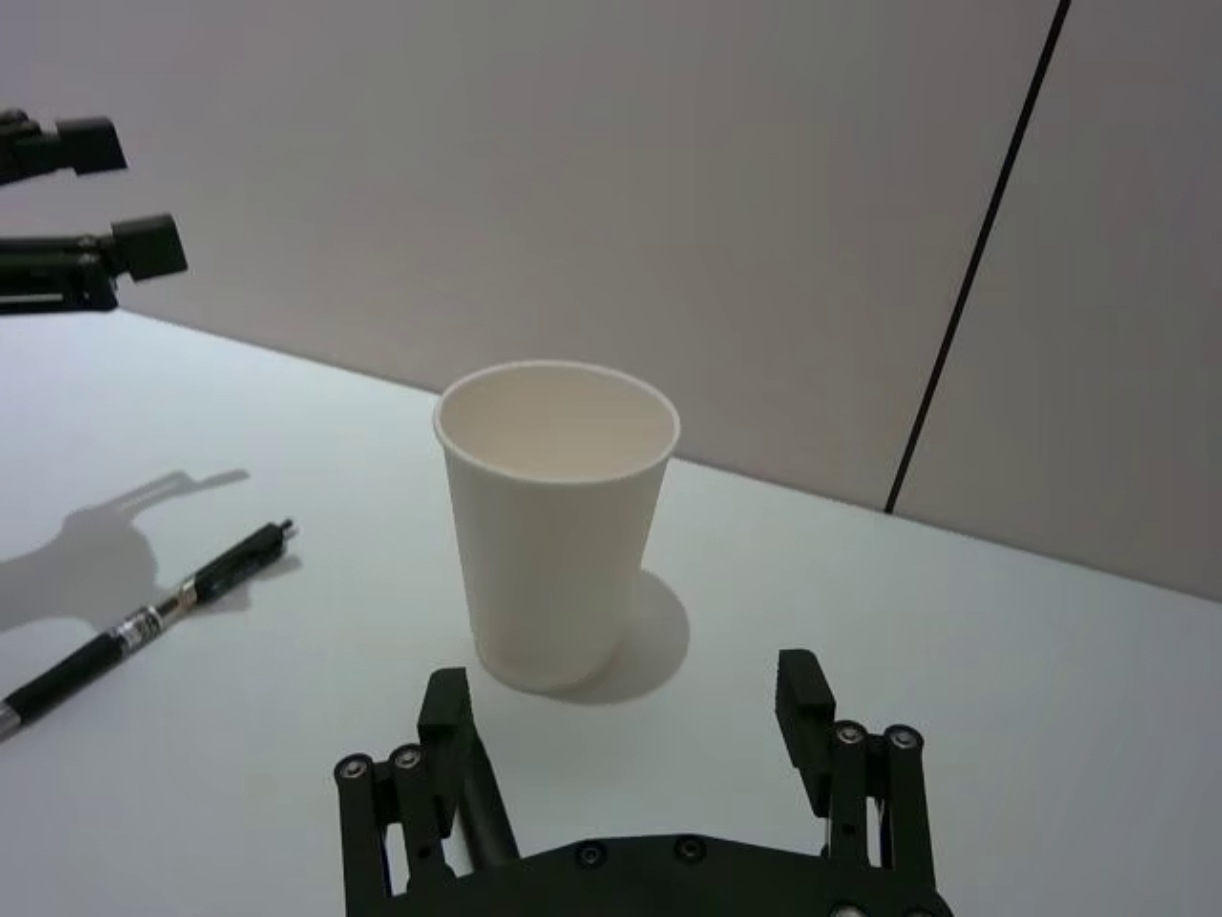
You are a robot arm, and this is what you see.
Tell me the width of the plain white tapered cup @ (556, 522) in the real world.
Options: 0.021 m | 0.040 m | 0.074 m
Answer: 0.074 m
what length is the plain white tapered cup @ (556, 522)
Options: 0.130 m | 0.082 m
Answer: 0.130 m
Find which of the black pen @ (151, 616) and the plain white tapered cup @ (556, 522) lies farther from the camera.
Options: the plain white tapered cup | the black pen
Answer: the black pen
